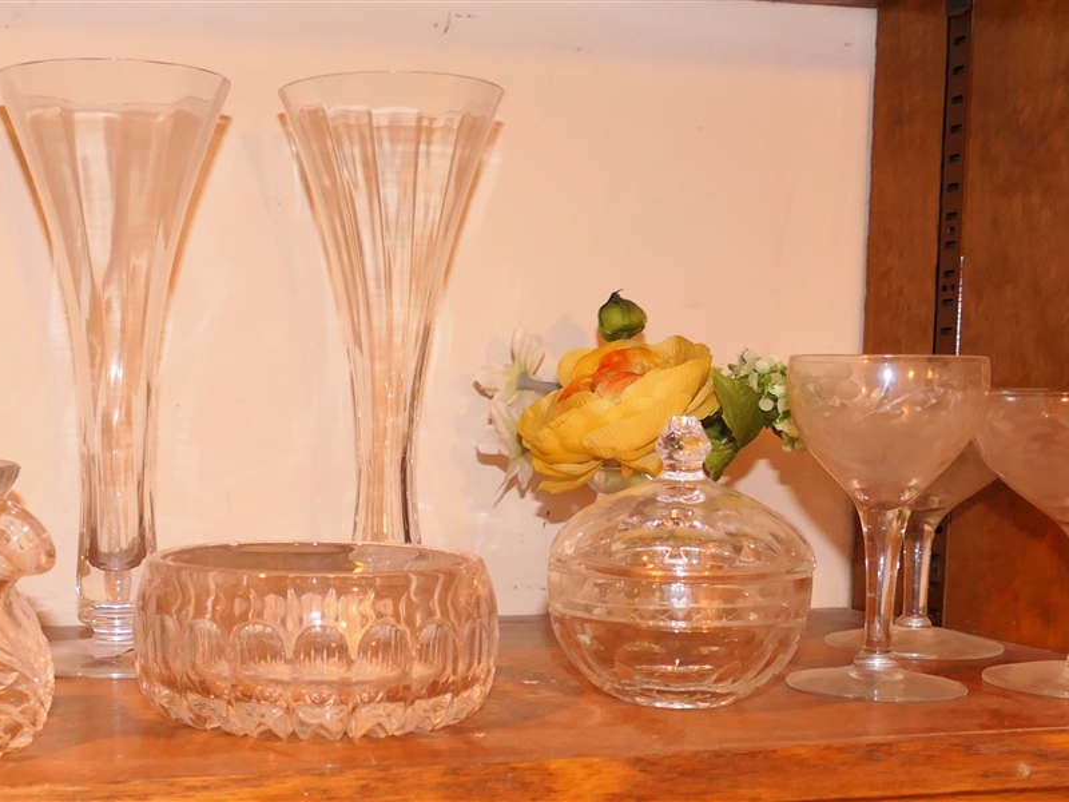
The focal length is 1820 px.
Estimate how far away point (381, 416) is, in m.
0.81
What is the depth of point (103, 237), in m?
0.78
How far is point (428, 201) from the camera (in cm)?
81.2
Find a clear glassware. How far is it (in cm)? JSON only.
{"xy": [111, 294], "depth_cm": 78.6}
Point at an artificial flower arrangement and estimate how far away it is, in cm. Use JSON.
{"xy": [624, 405], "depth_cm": 78.6}
